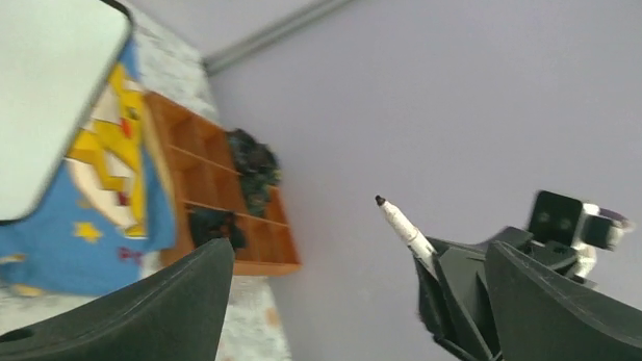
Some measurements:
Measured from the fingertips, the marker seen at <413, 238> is 0.091 metres away.
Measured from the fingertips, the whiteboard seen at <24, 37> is 0.304 metres away.
